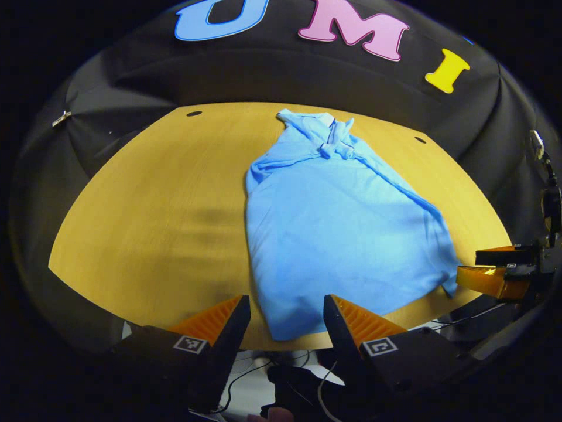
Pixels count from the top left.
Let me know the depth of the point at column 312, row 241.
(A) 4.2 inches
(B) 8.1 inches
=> (B)
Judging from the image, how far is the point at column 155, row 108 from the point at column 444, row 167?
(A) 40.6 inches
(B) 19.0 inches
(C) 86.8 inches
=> (A)
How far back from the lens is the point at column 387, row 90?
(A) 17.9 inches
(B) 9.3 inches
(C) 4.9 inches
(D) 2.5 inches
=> (A)
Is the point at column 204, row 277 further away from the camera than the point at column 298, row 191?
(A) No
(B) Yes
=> (A)
